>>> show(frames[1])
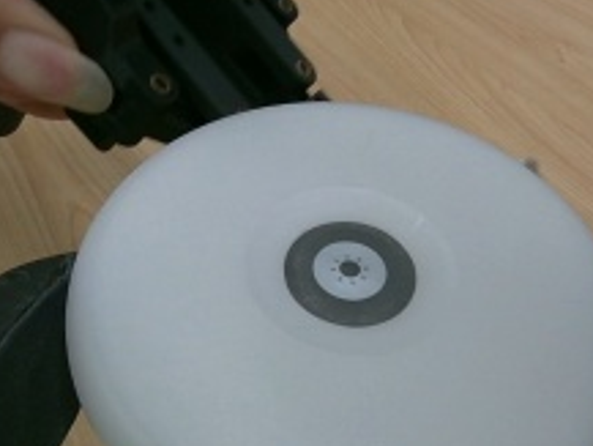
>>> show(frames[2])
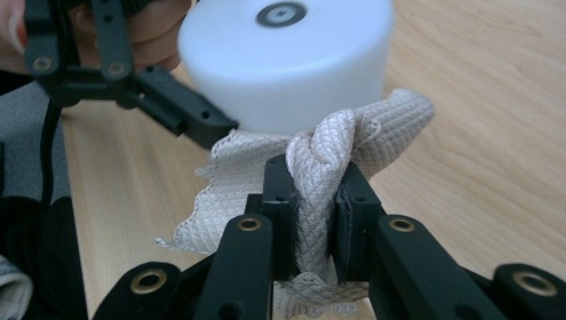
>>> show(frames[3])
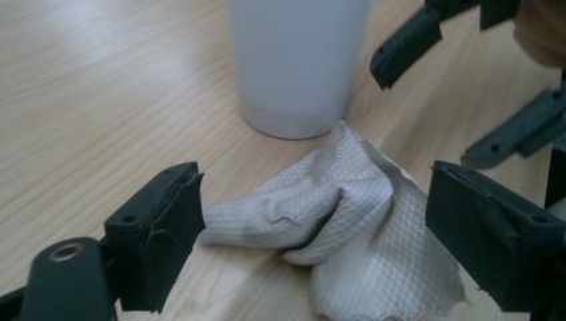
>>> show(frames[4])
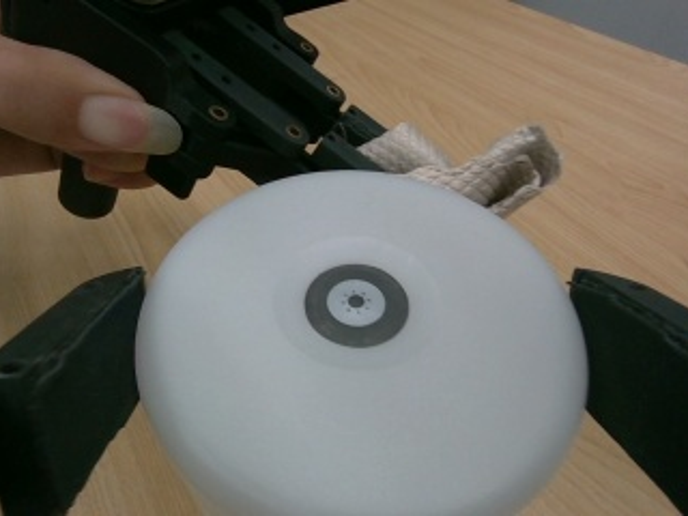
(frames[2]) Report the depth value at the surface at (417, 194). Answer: 18.7 cm.
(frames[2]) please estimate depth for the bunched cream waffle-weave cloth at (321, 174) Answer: 8.0 cm.
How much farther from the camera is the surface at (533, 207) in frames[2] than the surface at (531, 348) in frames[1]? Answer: 9.9 cm.
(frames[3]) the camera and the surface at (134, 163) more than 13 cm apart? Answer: Yep.
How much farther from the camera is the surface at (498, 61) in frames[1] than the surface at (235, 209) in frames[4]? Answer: 25.8 cm.
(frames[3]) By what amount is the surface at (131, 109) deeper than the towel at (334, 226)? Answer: 10.8 cm.
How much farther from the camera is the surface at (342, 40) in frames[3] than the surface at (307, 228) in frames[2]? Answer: 7.5 cm.
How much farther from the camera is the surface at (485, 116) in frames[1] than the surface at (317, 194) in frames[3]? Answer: 19.6 cm.
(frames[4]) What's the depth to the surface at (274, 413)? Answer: 6.8 cm.
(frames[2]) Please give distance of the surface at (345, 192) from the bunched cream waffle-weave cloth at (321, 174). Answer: 0.8 cm.
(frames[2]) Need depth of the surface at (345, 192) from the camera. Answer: 7.8 cm.
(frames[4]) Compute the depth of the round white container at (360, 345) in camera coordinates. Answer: 7.4 cm.
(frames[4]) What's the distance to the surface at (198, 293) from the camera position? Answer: 8.0 cm.
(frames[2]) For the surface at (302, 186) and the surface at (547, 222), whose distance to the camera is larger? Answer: The surface at (547, 222).
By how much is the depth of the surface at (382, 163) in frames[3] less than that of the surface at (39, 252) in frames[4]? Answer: 12.7 cm.
